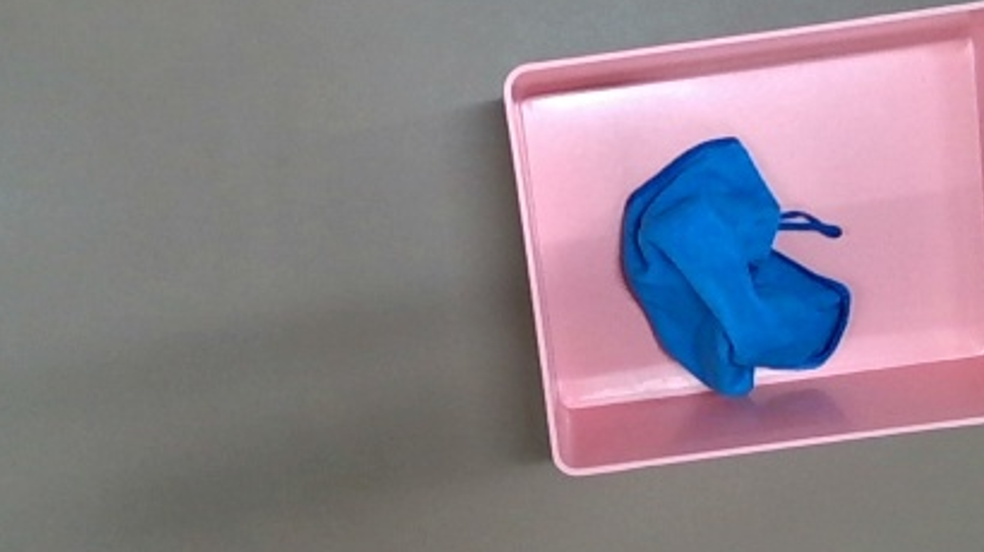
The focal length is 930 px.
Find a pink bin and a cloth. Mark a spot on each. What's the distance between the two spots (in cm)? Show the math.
Pink bin: at (927, 130), depth ≈ 61.2 cm
Cloth: at (728, 303), depth ≈ 56.6 cm
Difference across the image ≈ 18.4 cm
Depth difference = 61.2 − 56.6 = 4.6 cm
Straight-line distance = √(difference across the image² + depth difference²) = √(18.4² + 4.6²) = 19.0 cm
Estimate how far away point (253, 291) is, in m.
0.640
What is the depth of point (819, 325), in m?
0.607
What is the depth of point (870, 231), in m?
0.624
